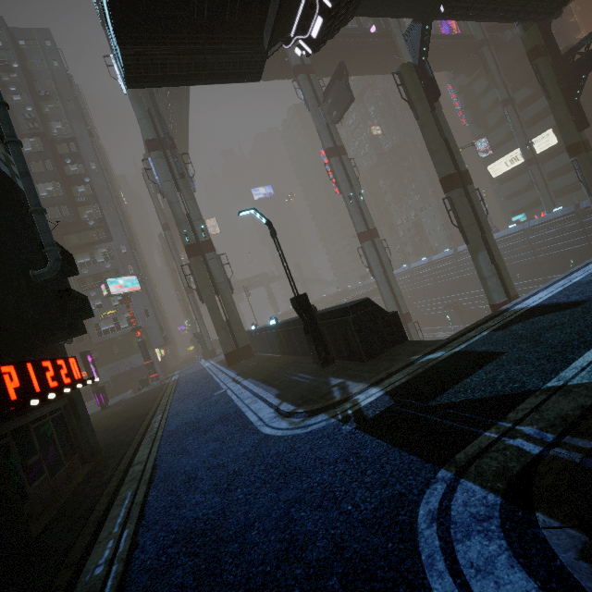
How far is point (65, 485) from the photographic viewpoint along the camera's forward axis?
332 inches

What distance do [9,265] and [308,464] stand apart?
6876 mm

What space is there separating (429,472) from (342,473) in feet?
4.25

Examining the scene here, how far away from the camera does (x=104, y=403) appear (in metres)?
26.2

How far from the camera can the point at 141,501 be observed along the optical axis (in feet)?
20.1

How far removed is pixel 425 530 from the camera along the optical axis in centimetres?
307

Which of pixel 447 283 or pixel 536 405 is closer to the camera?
pixel 536 405

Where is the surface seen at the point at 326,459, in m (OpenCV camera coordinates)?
(0.52, 2.81, 5.09)

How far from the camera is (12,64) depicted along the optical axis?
36875 millimetres

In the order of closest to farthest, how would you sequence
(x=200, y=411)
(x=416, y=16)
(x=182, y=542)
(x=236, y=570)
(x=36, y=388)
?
1. (x=236, y=570)
2. (x=182, y=542)
3. (x=36, y=388)
4. (x=200, y=411)
5. (x=416, y=16)

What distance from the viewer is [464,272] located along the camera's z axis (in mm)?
52031

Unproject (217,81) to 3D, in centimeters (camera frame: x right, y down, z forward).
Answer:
(-360, -986, 1363)

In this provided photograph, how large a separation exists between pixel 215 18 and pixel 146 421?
17.4 m

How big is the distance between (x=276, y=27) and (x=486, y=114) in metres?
56.3

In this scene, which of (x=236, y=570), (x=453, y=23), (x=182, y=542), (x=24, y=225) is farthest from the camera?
(x=453, y=23)

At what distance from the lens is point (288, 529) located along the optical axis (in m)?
3.81

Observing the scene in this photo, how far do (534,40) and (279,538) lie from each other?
38.9m

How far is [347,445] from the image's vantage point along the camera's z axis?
528 centimetres

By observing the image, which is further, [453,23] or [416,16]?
[453,23]

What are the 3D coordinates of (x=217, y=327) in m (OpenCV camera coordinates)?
(-6.08, 2.48, 23.02)

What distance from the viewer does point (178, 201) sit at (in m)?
23.5

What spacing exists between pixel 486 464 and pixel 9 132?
410 inches
